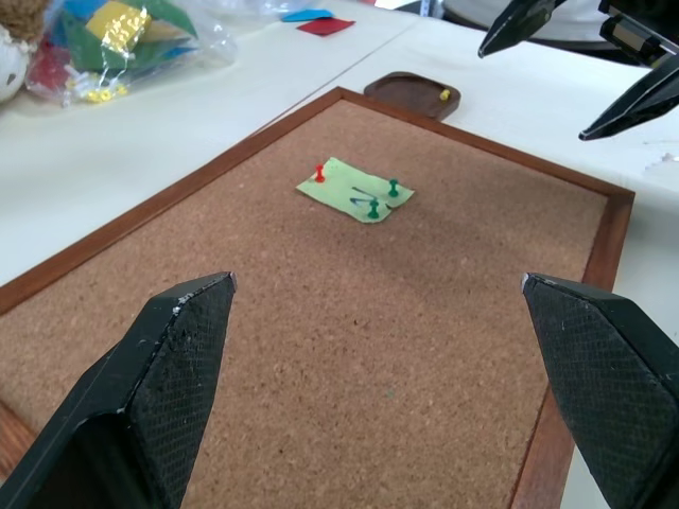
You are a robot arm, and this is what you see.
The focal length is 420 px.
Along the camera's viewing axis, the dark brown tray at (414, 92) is 45 cm out.
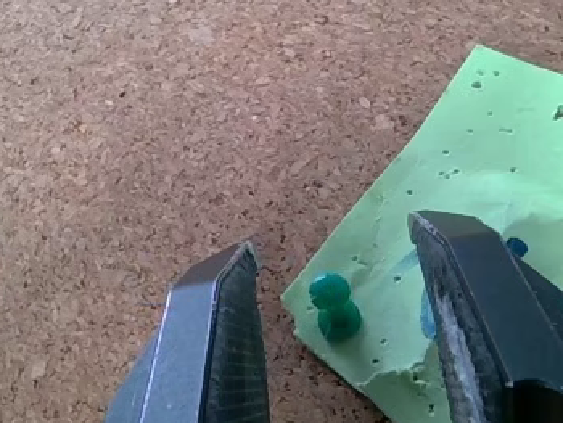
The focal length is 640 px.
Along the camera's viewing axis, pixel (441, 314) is 9 cm out.
